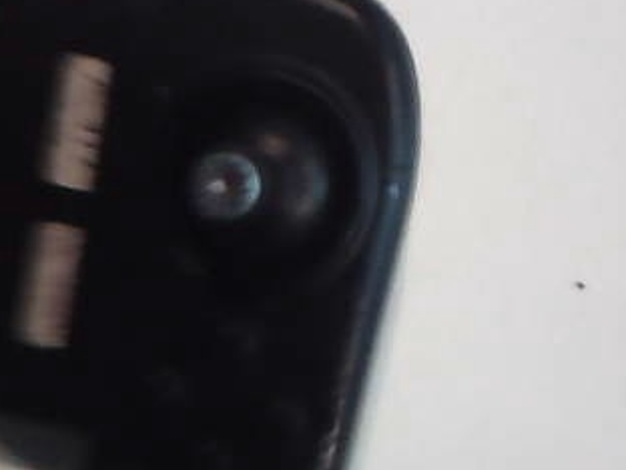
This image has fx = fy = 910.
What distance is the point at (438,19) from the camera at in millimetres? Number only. 156
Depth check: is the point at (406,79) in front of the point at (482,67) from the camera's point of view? yes
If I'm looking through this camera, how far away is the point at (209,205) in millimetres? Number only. 121
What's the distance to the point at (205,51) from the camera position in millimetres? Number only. 123
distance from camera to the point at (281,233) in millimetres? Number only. 119
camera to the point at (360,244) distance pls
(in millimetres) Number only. 118
